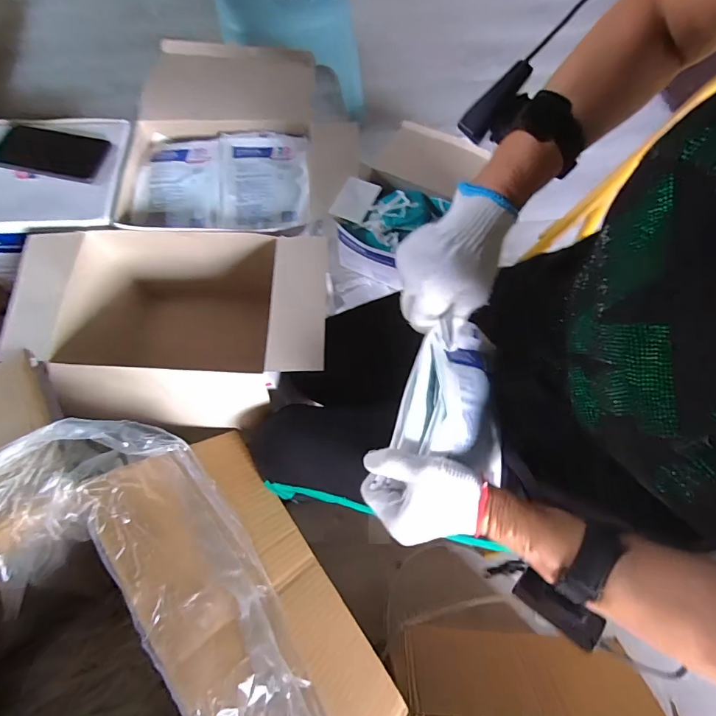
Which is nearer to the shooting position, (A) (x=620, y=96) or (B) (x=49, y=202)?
(A) (x=620, y=96)

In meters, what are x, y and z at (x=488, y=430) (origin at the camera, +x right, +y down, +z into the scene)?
(0.135, 0.075, 0.422)

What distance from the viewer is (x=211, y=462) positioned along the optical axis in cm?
50.6

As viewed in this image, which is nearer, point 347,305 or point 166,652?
point 166,652

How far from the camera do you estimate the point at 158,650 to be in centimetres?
36.3

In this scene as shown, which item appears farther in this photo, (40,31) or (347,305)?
(40,31)

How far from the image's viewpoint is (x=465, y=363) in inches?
16.10

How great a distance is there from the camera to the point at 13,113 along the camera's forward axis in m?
1.38

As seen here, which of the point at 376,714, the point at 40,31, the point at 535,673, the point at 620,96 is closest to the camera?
the point at 620,96

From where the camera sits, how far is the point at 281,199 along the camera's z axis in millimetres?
612

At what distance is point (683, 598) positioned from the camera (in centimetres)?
26.9

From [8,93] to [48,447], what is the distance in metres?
1.57

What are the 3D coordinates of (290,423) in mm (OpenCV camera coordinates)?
(-87, 86, 537)

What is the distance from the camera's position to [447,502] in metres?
0.35

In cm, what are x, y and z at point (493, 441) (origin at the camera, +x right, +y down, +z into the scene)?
(14.3, 8.8, 42.6)

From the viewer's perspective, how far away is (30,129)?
625 millimetres

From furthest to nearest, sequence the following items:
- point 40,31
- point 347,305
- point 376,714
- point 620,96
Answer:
point 40,31 → point 347,305 → point 376,714 → point 620,96

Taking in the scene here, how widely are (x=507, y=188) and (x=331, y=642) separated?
1.675ft

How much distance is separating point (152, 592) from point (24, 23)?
206.9 centimetres

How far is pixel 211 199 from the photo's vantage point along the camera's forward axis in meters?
0.61

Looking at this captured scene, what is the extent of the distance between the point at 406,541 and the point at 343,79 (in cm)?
142.3

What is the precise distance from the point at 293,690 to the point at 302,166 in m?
0.66

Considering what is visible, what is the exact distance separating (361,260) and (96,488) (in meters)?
0.88
